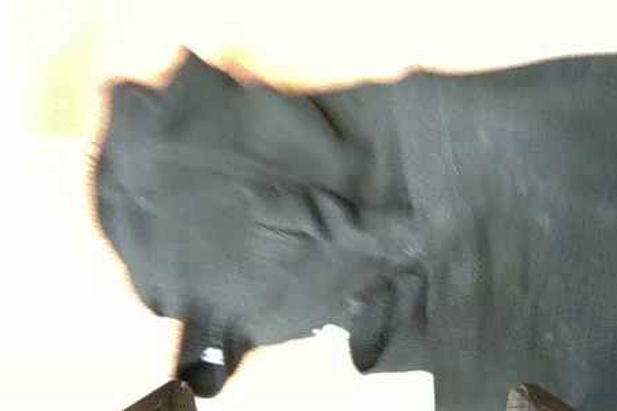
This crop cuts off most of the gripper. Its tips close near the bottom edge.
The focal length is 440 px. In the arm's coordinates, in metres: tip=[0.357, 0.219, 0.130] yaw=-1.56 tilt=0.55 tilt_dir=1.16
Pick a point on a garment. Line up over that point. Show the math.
Garment: pixel (522, 219)
Spot straight below the gripper: (485, 272)
Error right in the image ~ 0.011 m
Error up in the image ~ 0.023 m
Image right, in the arm's axes = (cos(yaw), sin(yaw)) = (cos(-1.56), sin(-1.56)) = (0.011, -1.000)
Image up, in the arm's axes = (-sin(yaw), cos(yaw)) = (1.000, 0.011)
Move = error right * image right + error up * image up = 0.011 * (0.011, -1.000) + 0.023 * (1.000, 0.011) = (0.023, -0.011) m
Goal = tip + move = (0.357, 0.219) + (0.023, -0.011) = (0.380, 0.208) m
Length of the move = sqrt(0.023**2 + (-0.011)**2) = 0.025 m
Lined up already (within 0.02 m)? 0.025 >= 0.02, so no
